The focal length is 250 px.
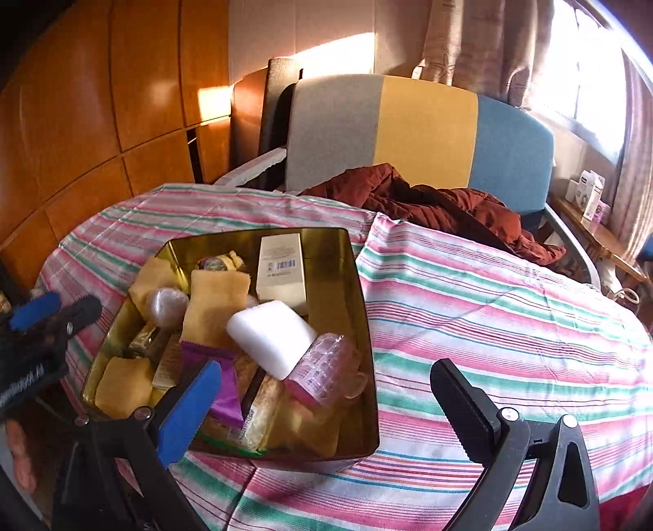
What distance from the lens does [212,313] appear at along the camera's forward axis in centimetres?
19.0

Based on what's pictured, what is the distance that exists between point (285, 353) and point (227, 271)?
0.089m

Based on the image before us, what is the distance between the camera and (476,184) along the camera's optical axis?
769 millimetres

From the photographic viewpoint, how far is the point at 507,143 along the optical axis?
2.128 ft

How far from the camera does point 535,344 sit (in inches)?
9.99

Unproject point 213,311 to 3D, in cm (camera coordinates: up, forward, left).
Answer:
(-2.1, 19.1, 9.2)

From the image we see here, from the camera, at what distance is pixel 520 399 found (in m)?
0.199

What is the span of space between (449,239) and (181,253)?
46.3 cm

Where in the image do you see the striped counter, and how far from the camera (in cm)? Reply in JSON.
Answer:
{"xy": [490, 311], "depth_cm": 29.8}

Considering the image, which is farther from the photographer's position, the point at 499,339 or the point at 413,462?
the point at 499,339

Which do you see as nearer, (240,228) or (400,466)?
(400,466)

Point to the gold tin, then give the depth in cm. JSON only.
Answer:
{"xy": [363, 327], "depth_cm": 22.2}

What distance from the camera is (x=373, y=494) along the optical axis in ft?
0.475

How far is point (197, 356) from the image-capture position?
0.166 m

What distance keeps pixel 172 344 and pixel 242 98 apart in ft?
4.725

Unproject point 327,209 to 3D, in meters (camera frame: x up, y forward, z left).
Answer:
(0.151, 0.482, -0.003)

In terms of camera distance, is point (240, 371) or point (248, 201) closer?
point (240, 371)

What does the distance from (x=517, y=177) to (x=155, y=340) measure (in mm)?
1139

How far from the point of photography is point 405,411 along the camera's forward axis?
20.1 cm
